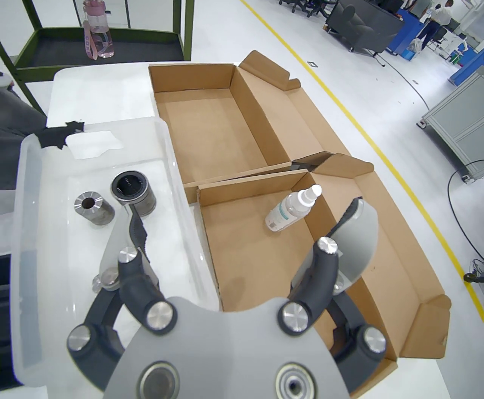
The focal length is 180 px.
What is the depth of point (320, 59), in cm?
216.5
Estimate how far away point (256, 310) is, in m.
0.06
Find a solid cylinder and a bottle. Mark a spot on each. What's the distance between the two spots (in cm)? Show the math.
Solid cylinder: pixel (89, 204), depth ~ 26.4 cm
Bottle: pixel (296, 205), depth ~ 25.3 cm
Difference in the image plane ~ 30.3 cm
Depth difference = 26.4 - 25.3 = 1.1 cm
Distance = sqrt(difference in the image plane**2 + depth difference**2) = sqrt(30.3**2 + 1.1**2) = 30.3 cm
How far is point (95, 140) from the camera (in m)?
0.28
